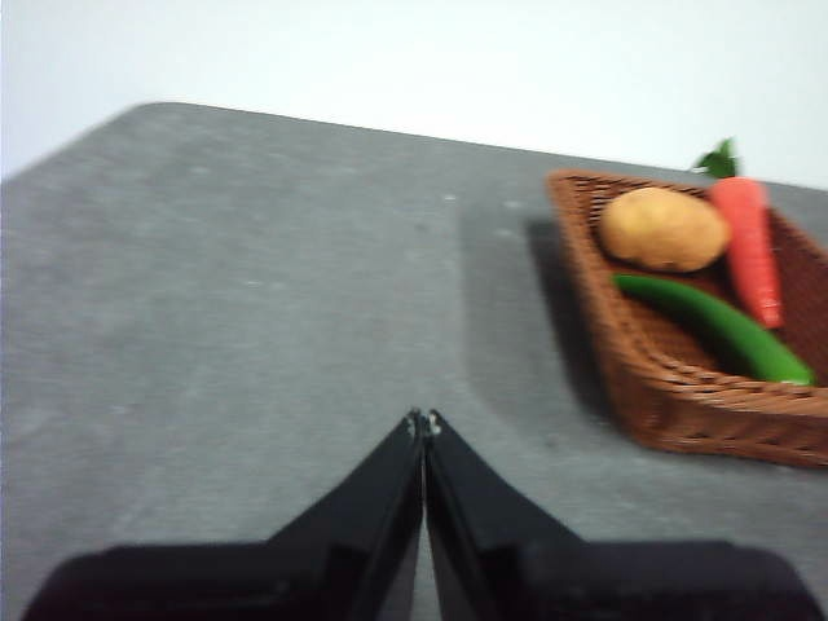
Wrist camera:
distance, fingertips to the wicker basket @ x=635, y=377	17 centimeters
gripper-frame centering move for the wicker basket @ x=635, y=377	10 centimeters to the right, 5 centimeters down
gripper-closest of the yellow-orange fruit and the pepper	The pepper
